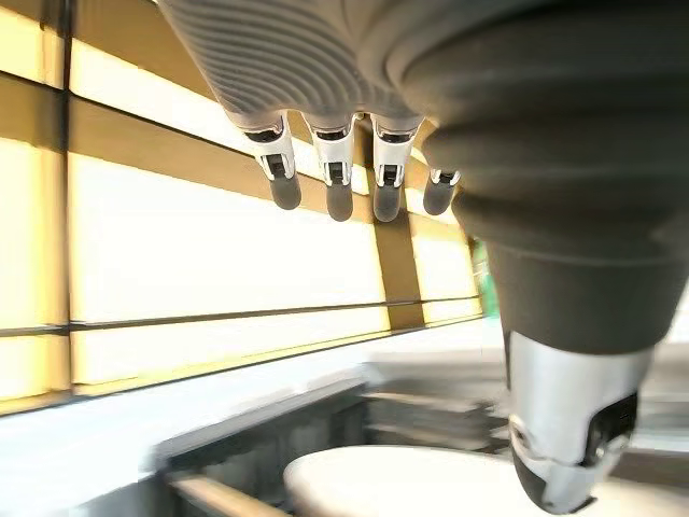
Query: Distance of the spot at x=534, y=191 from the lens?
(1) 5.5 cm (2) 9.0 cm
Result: 1
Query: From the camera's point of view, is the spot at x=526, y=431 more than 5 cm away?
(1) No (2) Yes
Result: 2
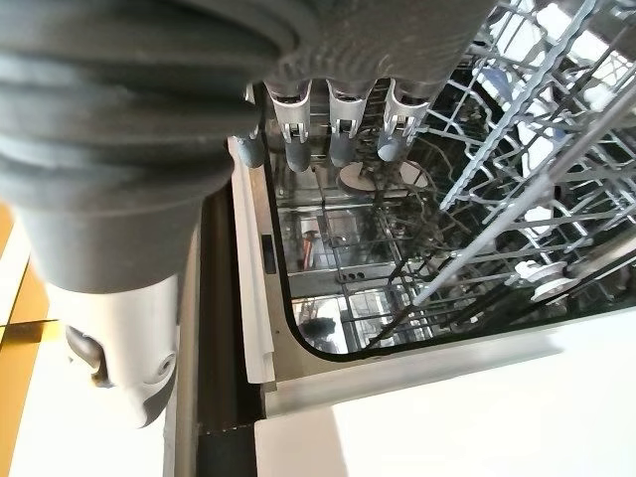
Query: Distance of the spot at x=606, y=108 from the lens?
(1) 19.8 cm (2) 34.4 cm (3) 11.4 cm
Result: 3
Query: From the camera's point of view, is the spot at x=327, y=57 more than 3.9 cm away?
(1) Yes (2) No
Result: 1
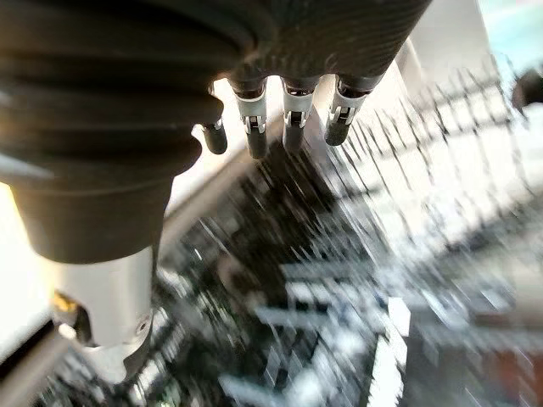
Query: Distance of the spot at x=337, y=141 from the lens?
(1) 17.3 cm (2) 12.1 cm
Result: 1
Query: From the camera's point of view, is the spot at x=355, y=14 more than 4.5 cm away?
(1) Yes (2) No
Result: 1
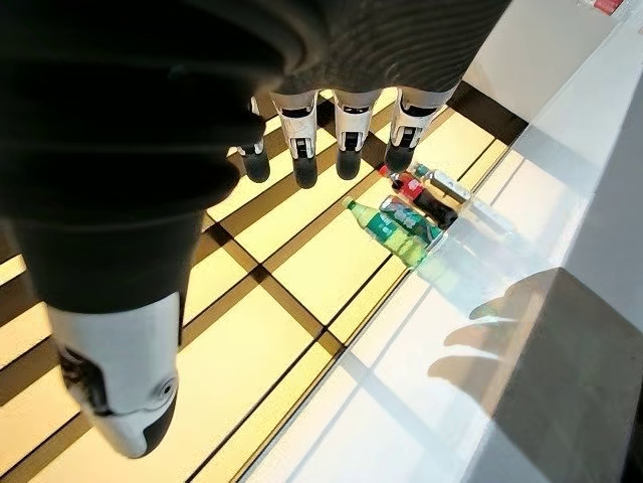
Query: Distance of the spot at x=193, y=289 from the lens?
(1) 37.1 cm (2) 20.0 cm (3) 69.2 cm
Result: 3
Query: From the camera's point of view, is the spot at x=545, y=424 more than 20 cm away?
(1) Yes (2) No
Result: 2
